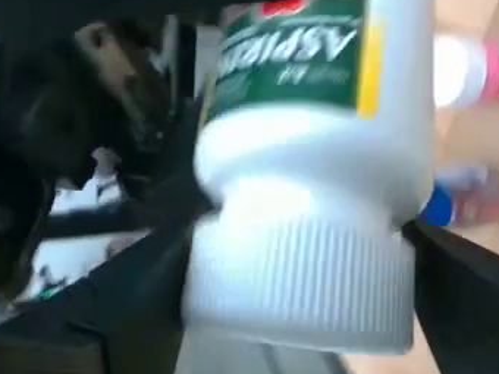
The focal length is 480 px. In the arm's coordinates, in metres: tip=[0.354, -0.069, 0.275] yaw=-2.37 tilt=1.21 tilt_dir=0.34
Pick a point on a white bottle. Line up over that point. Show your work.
White bottle: pixel (313, 157)
Spot straight below the gripper: right of the image
Gap right in the image: about 0.024 m (measured parallel to the ground, though from here the point appears left of the landing spot)
Gap up in the image: about 0.017 m
Image right, in the arm's axes = (cos(yaw), sin(yaw)) = (cos(-2.37), sin(-2.37)) = (-0.717, -0.697)
Image up, in the arm's axes = (-sin(yaw), cos(yaw)) = (0.697, -0.717)
Move = gap right * image right + gap up * image up = 0.024 * (-0.717, -0.697) + 0.017 * (0.697, -0.717) = (-0.005, -0.029) m
Target = tip + move = (0.354, -0.069) + (-0.005, -0.029) = (0.349, -0.098) m
Distance to move = sqrt((-0.005)^2 + (-0.029)^2) = 0.029 m
Lined up already (within 0.02 m)? 0.029 >= 0.02, so no
